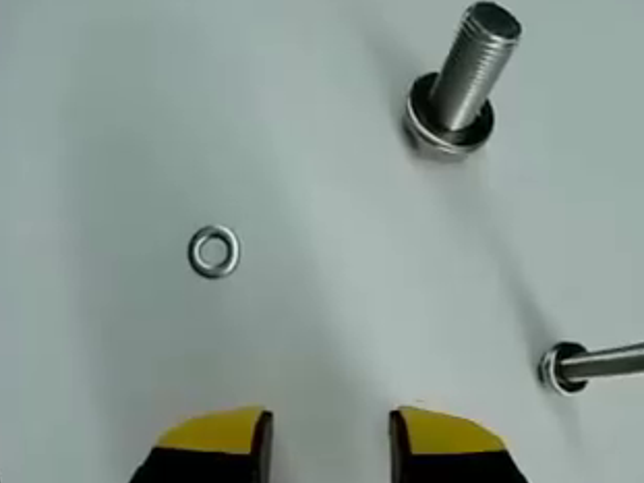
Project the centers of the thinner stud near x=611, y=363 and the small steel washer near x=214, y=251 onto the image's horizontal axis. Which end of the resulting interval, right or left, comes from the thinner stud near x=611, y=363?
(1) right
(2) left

1

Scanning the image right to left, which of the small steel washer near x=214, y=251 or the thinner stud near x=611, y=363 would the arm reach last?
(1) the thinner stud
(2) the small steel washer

2

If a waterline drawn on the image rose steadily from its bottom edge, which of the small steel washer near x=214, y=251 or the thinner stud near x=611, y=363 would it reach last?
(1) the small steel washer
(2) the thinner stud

1

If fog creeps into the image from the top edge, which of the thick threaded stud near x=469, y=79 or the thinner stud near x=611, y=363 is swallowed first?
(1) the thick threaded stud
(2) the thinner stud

1

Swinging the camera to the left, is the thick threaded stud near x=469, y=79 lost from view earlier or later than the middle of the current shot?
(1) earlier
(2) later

1

